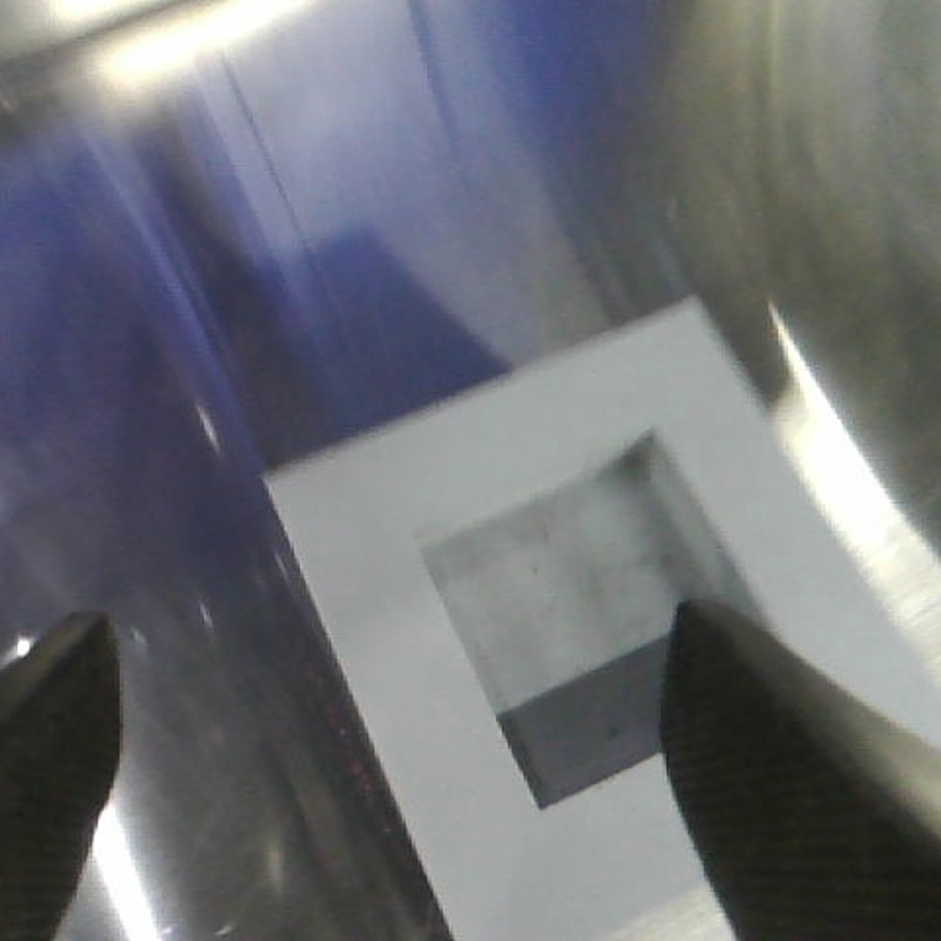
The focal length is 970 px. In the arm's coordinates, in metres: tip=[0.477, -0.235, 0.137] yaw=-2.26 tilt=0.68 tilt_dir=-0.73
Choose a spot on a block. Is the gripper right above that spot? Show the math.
Block: at (377, 591)
Going straight down, the gripper lands at: (384, 692)
Gap right in the picture ≈ -0.001 m
Gap up in the picture ≈ 0.017 m
Picture right, in the arm's axes = (cos(yaw), sin(yaw)) = (cos(-2.26), sin(-2.26)) = (-0.636, -0.772)
Picture up, in the arm's axes = (-sin(yaw), cos(yaw)) = (0.772, -0.636)
Move = gap right · picture right + gap up · picture up = -0.001 · (-0.636, -0.772) + 0.017 · (0.772, -0.636) = (0.014, -0.010) m
Target = tip + move = (0.477, -0.235) + (0.014, -0.010) = (0.491, -0.245) m
Length of the move = √(0.014² + (-0.010)²) = 0.017 m
Lined up (within 0.02 m)? 0.017 < 0.02, so yes
